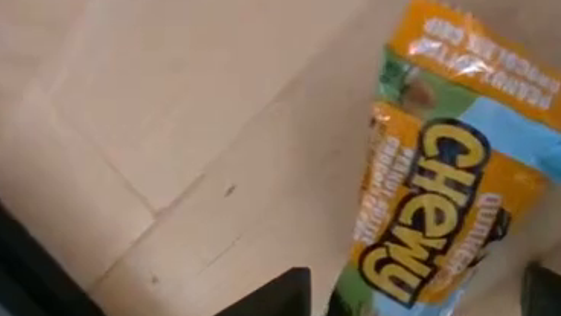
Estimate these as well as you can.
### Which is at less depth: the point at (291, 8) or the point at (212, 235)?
the point at (291, 8)

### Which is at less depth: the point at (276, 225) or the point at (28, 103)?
the point at (276, 225)

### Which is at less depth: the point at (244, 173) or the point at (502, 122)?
the point at (502, 122)

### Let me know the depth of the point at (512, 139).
0.071 m

